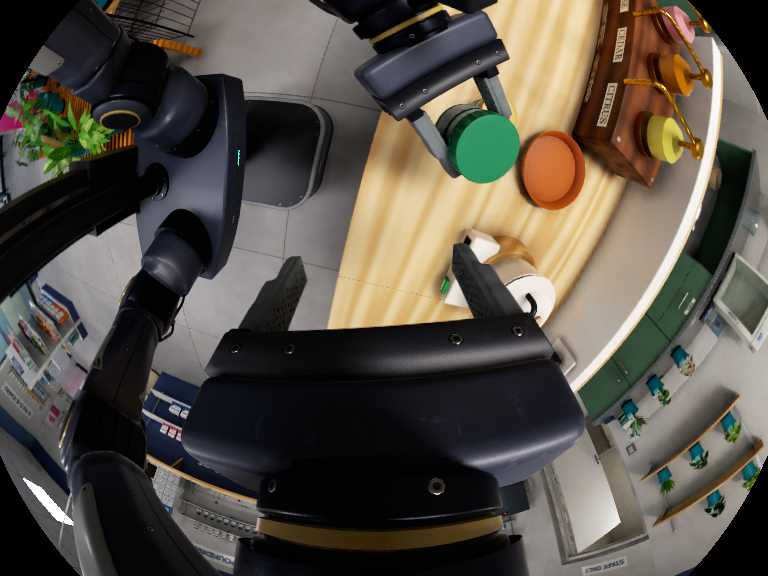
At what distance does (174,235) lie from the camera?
381mm

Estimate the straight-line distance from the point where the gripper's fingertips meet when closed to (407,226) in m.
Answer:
0.255

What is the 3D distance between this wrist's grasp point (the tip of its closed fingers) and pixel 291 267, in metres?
0.055

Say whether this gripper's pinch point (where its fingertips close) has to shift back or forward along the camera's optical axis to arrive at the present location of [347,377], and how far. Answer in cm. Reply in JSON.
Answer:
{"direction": "back", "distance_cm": 10.0}

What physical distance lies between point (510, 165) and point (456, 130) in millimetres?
67

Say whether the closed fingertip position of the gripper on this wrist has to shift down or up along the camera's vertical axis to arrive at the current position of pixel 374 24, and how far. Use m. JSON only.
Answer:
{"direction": "up", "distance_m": 0.148}

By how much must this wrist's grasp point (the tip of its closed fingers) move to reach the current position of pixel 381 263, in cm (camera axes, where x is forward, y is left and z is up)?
(27.4, 0.0, 2.6)

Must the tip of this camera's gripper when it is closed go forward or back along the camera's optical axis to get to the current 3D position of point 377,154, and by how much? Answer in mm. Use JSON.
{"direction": "forward", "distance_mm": 172}

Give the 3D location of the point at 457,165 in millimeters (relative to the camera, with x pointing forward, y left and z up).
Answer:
(192, -63, 105)

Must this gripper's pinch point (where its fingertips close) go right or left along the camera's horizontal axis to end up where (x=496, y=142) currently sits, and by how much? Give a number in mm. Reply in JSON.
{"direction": "right", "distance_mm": 102}

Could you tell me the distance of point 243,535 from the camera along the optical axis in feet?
7.742

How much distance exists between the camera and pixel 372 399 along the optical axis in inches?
2.20

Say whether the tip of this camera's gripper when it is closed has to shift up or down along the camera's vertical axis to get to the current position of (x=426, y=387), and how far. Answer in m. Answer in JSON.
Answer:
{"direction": "down", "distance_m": 0.041}

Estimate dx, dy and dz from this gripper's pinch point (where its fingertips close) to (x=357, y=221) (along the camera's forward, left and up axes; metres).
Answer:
(0.231, 0.038, 0.090)

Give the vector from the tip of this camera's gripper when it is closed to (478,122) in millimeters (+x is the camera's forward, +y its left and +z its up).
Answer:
(-1, -80, 116)

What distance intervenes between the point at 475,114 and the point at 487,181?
2.60 inches

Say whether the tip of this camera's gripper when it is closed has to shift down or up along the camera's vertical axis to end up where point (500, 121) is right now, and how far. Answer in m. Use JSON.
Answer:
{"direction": "up", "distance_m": 0.122}

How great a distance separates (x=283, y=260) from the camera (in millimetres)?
1405

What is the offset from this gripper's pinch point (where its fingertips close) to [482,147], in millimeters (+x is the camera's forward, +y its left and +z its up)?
(18, -88, 103)

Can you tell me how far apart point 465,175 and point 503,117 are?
0.064 m
